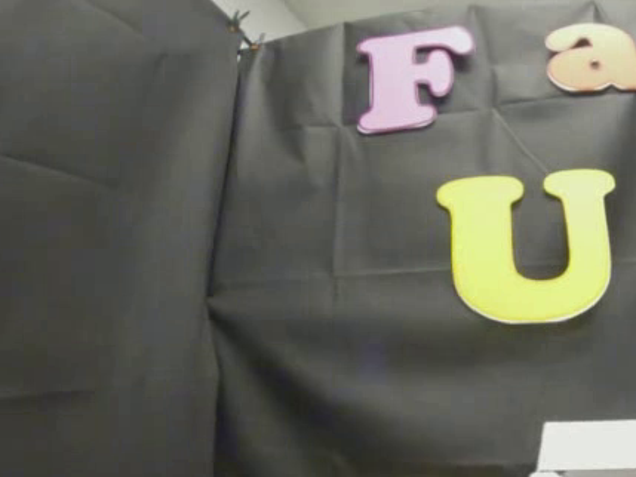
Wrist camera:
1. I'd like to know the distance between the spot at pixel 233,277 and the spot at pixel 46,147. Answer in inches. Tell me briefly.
About 19.9 inches.
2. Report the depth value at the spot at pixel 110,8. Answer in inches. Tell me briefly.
About 34.0 inches.
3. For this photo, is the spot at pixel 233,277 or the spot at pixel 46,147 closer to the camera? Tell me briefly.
Going with the spot at pixel 46,147.
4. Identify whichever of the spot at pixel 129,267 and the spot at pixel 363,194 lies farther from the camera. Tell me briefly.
Looks like the spot at pixel 363,194.
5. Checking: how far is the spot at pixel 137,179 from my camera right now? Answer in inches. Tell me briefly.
34.8 inches from the camera.
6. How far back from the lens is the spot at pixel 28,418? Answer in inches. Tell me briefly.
That's 22.1 inches.
